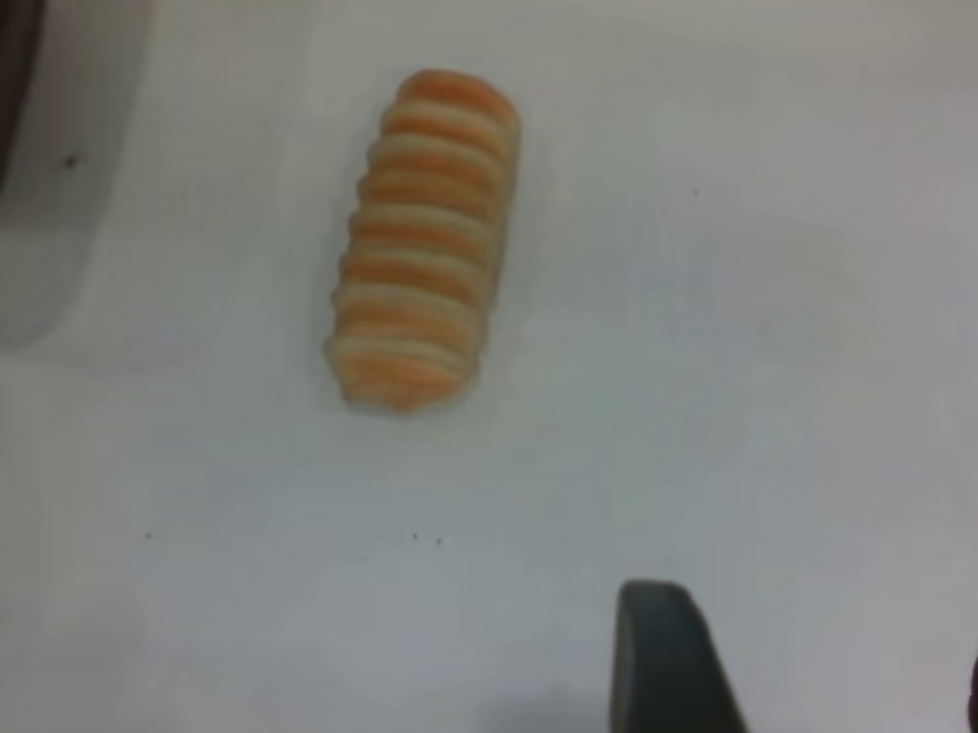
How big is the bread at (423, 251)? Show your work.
Physical size ≈ 14.0 cm
Edge pixels: (389, 406), (462, 75)
Size in pixels = sqrt((462 - 389)^2 + (406 - 75)^2) = 339 px
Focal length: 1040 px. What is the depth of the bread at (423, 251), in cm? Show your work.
Distance = focal length * physical size / size in pixels = 1040 * 14.0 / 339 = 42.9 cm
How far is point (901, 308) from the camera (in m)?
0.44
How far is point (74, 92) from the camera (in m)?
0.48
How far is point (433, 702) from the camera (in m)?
0.40
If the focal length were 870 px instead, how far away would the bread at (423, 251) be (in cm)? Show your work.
Distance = focal length * physical size / size in pixels = 870 * 14.0 / 339 = 35.9 cm
